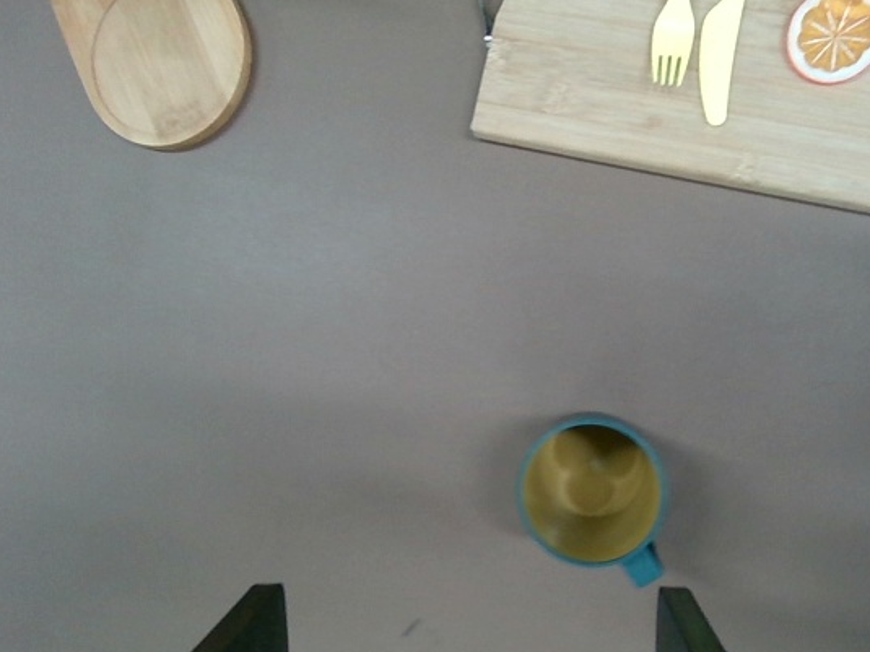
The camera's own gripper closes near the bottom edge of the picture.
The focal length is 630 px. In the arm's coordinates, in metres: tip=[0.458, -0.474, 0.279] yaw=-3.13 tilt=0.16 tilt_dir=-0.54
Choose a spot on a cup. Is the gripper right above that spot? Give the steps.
Cup: at (591, 483)
Where the gripper would land: (553, 470)
Offset right in the picture ~ 0.026 m
Offset up in the picture ~ -0.010 m
Picture right, in the arm's axes = (cos(yaw), sin(yaw)) = (cos(-3.13), sin(-3.13)) = (-1.000, -0.012)
Picture up, in the arm's axes = (-sin(yaw), cos(yaw)) = (0.012, -1.000)
Move = offset right * picture right + offset up * picture up = 0.026 * (-1.000, -0.012) + (-0.010) * (0.012, -1.000) = (-0.026, 0.010) m
Target = tip + move = (0.458, -0.474) + (-0.026, 0.010) = (0.432, -0.464) m
Distance to move = sqrt((-0.026)**2 + 0.010**2) = 0.028 m
Lined up (within 0.02 m)? 0.028 >= 0.02, so no
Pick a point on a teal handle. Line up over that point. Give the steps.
Teal handle: at (644, 568)
Where the gripper would land: (553, 470)
Offset right in the picture ~ 0.060 m
Offset up in the picture ~ -0.058 m
Picture right, in the arm's axes = (cos(yaw), sin(yaw)) = (cos(-3.13), sin(-3.13)) = (-1.000, -0.012)
Picture up, in the arm's axes = (-sin(yaw), cos(yaw)) = (0.012, -1.000)
Move = offset right * picture right + offset up * picture up = 0.060 * (-1.000, -0.012) + (-0.058) * (0.012, -1.000) = (-0.061, 0.057) m
Target = tip + move = (0.458, -0.474) + (-0.061, 0.057) = (0.397, -0.417) m
Distance to move = sqrt((-0.061)**2 + 0.057**2) = 0.083 m
Lined up to begin with (within 0.02 m)? 0.083 >= 0.02, so no
